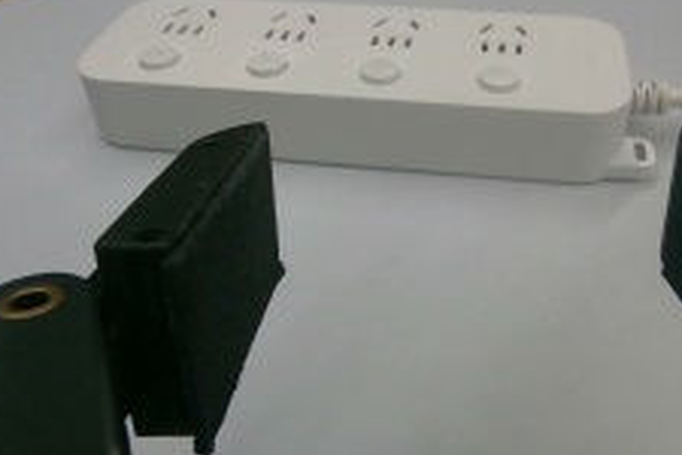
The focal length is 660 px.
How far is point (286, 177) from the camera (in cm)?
24.0
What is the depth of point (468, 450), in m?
0.16
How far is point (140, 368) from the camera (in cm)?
7.8
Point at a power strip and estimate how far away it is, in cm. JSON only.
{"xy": [462, 92], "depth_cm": 22.5}
